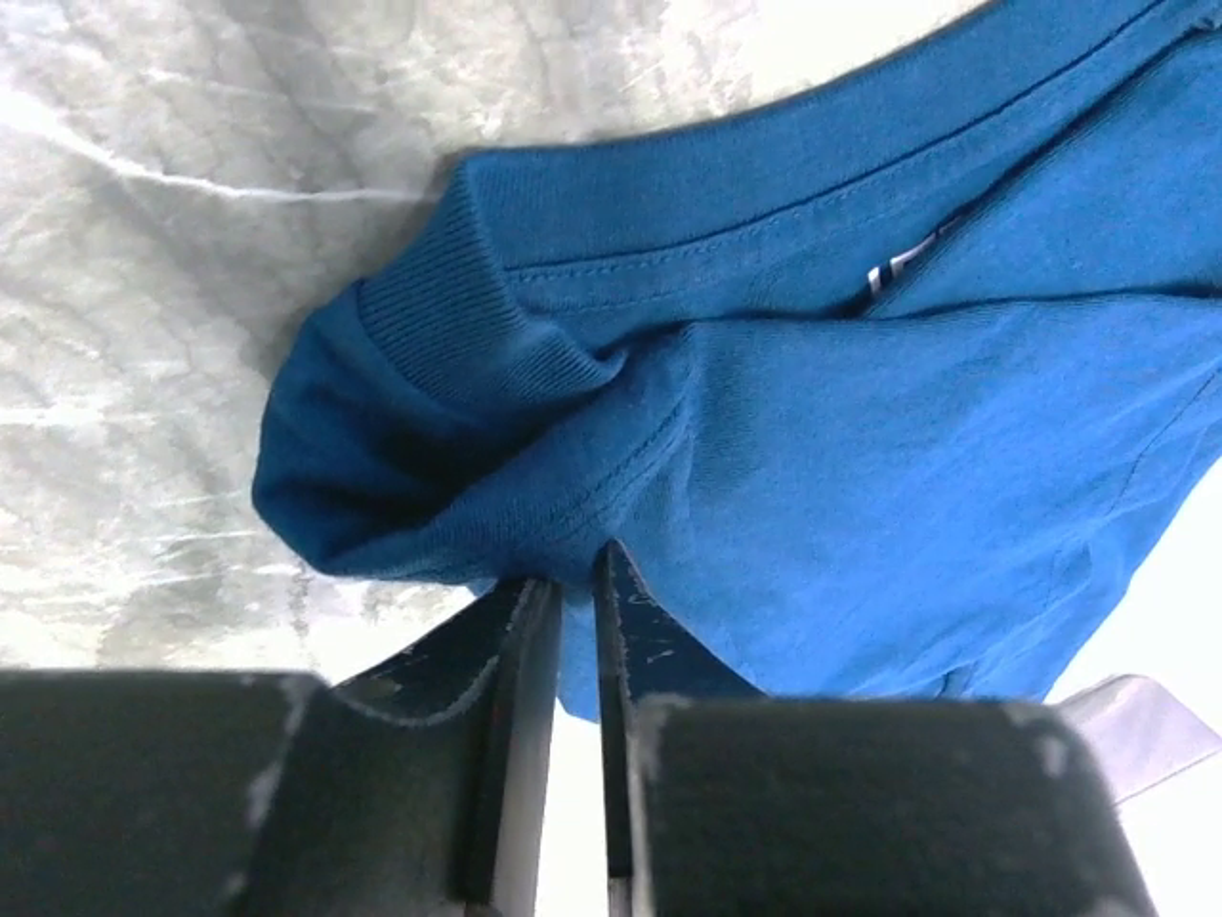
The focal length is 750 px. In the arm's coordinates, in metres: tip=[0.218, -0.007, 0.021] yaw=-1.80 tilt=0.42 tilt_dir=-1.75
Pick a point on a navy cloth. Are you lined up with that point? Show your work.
Navy cloth: at (888, 476)
Spot straight below the gripper: (578, 552)
Error right in the image ≈ 0.079 m
Error up in the image ≈ -0.012 m, after correcting for the viewing angle (in raw pixels, the point is above the landing spot)
Image right, in the arm's axes = (cos(yaw), sin(yaw)) = (cos(-1.80), sin(-1.80)) = (-0.227, -0.974)
Image up, in the arm's axes = (-sin(yaw), cos(yaw)) = (0.974, -0.227)
Move = error right × image right + error up × image up = 0.079 × (-0.227, -0.974) + (-0.012) × (0.974, -0.227) = (-0.030, -0.074) m
New position = tip + move = (0.218, -0.007) + (-0.030, -0.074) = (0.188, -0.081) m
Distance to move = √((-0.030)² + (-0.074)²) = 0.080 m
Lined up (within 0.02 m)? 0.080 ≥ 0.02, so no
